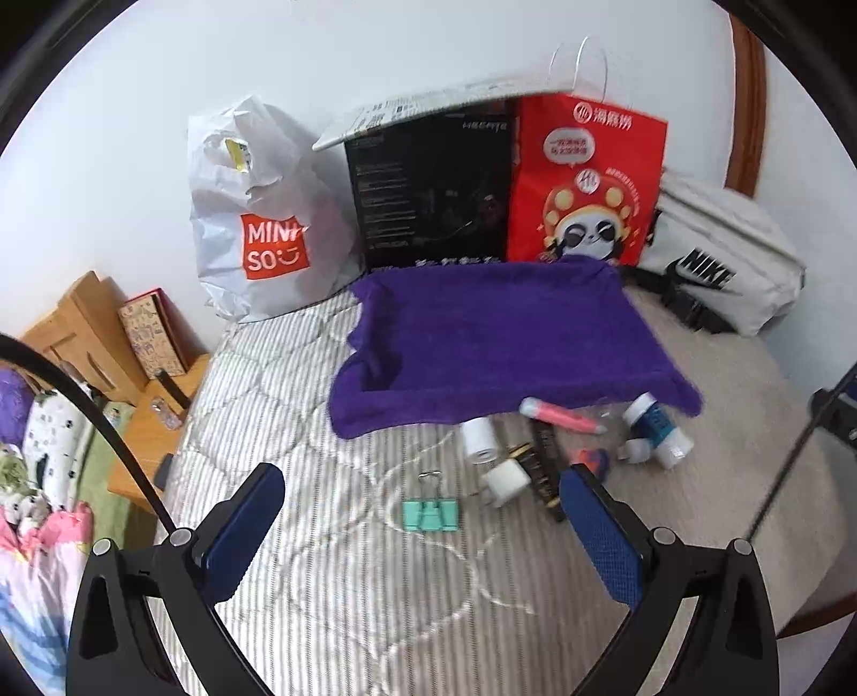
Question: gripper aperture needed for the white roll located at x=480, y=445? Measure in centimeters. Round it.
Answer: 3 centimetres

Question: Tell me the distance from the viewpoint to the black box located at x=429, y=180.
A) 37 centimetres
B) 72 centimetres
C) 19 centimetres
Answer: A

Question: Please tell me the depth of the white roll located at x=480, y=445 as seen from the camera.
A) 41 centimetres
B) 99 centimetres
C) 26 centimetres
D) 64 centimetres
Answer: C

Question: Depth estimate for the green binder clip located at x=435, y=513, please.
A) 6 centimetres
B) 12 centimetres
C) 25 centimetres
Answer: C

